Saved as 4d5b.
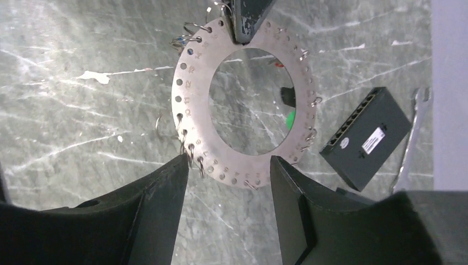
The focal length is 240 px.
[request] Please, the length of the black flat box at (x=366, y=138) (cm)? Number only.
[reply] 16.0
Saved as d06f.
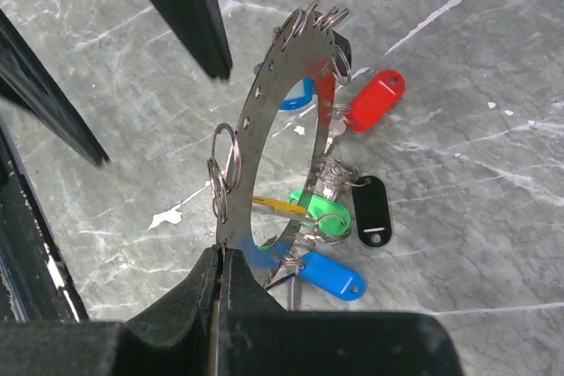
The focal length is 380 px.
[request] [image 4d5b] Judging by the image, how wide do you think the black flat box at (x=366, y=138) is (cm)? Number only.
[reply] 10.4
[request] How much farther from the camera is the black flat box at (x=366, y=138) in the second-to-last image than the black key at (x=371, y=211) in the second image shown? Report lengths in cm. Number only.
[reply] 14.5
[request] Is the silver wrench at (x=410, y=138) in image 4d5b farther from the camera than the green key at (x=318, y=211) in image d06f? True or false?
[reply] True
